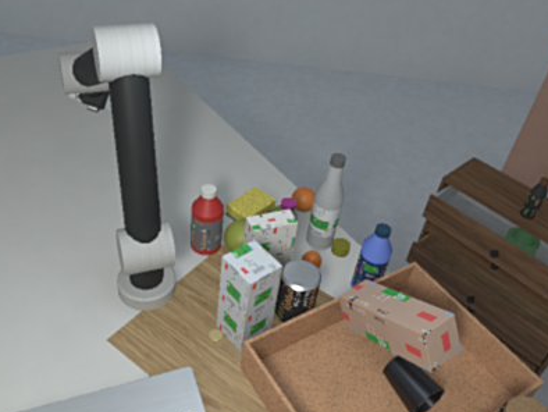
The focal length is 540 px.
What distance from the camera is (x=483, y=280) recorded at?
2119 mm

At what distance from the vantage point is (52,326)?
97.8 cm

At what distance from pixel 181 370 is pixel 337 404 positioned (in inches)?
10.53

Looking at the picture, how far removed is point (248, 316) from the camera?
0.92 metres

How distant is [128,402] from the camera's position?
2.868 ft

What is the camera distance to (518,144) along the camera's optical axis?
8.780ft

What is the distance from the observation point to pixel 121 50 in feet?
2.60

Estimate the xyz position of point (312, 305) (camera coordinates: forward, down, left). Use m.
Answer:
(1.015, 0.183, -0.070)

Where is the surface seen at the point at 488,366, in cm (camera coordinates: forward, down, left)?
(101.2, 29.0, -38.8)

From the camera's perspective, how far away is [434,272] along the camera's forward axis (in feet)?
6.77

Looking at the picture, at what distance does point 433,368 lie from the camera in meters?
0.83

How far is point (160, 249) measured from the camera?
960 mm

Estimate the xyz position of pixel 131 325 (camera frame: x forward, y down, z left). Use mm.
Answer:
(998, 218, 262)

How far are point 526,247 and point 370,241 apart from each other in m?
1.04
